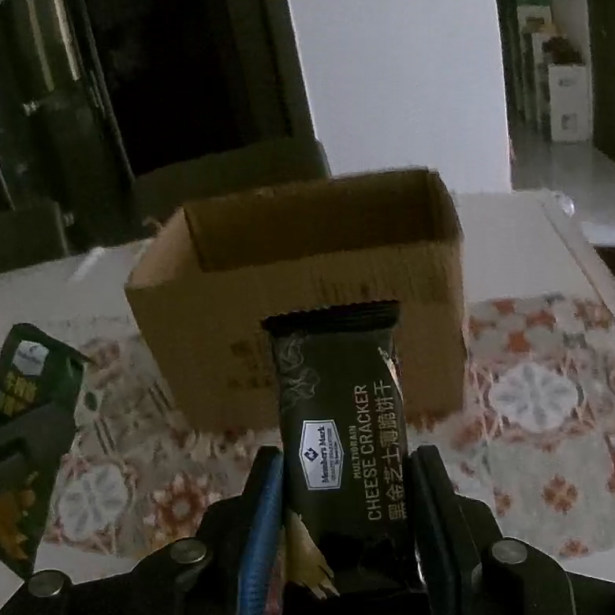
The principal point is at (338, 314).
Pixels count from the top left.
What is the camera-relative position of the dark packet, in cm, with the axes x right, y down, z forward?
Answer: (-0.1, 2.3, 12.0)
